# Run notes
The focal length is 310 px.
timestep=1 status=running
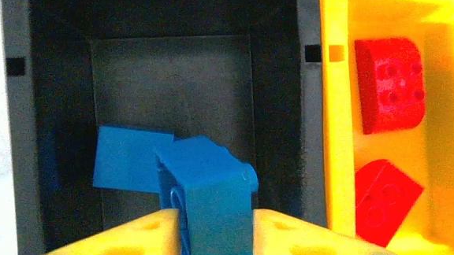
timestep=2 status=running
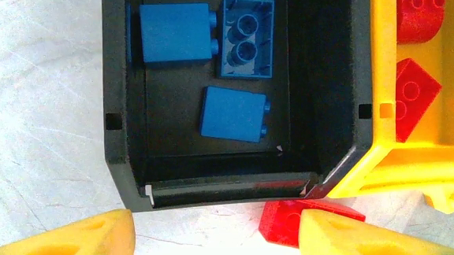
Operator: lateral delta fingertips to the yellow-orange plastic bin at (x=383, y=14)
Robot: 7.7 cm to the right
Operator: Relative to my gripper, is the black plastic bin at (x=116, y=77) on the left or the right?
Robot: left
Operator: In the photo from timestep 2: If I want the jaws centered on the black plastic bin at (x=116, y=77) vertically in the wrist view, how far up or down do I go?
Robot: 2.9 cm up
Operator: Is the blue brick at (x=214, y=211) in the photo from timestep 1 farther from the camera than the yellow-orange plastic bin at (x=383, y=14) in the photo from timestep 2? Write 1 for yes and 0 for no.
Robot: 0
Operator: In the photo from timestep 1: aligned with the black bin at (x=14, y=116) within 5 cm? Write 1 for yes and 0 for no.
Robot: 0
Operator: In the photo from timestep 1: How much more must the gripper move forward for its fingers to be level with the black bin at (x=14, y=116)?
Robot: 3.1 cm
